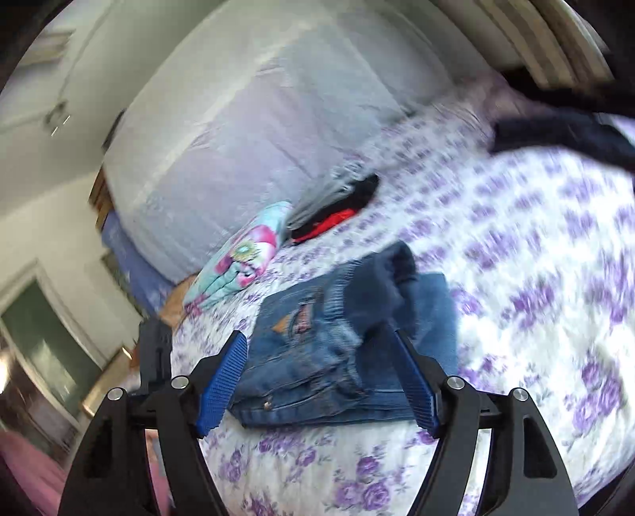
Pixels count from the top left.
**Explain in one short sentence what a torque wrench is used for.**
A torque wrench tightens bolts or nuts to a specific torque.

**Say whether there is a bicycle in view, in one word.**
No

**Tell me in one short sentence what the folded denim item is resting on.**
The folded denim is on a white sheet with purple flowers.

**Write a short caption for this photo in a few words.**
Folded clothes on a floral bed

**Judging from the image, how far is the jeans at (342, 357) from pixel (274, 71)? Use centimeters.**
About 100.5 centimetres.

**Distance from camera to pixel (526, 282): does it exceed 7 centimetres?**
Yes.

